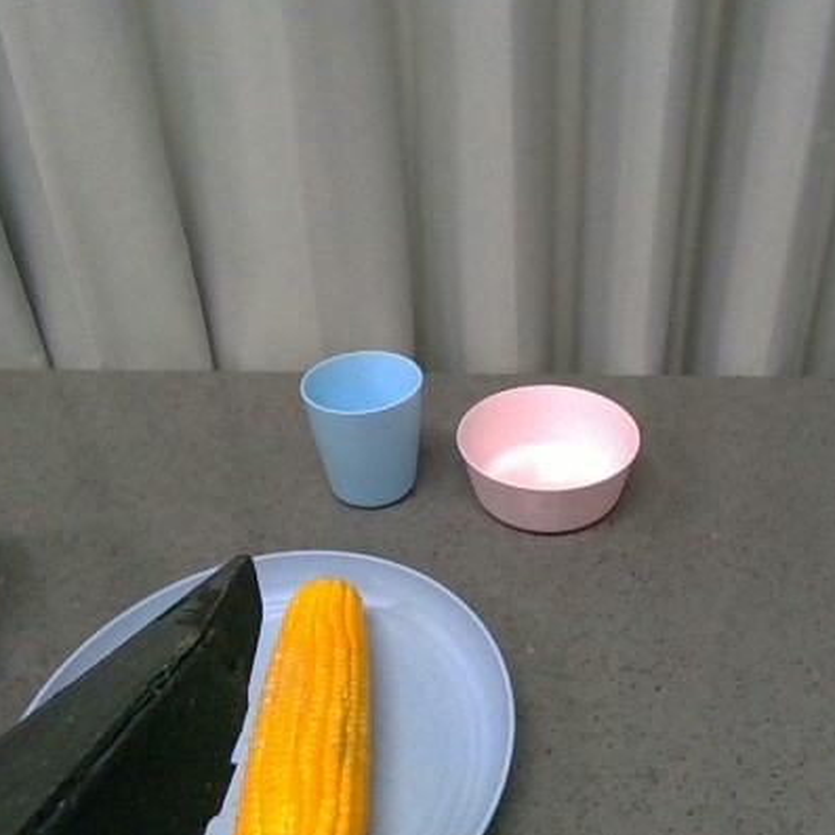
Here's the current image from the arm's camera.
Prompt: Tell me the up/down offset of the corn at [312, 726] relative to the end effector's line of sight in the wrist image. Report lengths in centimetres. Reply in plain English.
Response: I'd say 23.0 centimeters down.

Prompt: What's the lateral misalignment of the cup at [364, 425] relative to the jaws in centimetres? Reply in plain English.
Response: Around 10.3 centimeters to the left.

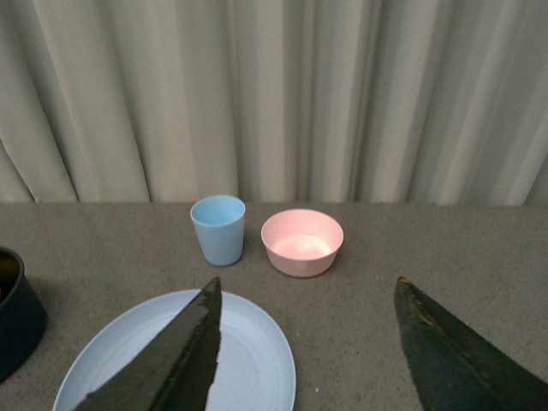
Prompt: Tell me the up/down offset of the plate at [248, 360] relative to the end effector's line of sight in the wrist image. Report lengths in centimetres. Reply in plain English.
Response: I'd say 25.4 centimeters down.

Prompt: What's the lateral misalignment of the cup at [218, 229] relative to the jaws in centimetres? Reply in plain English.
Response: Around 8.3 centimeters to the left.

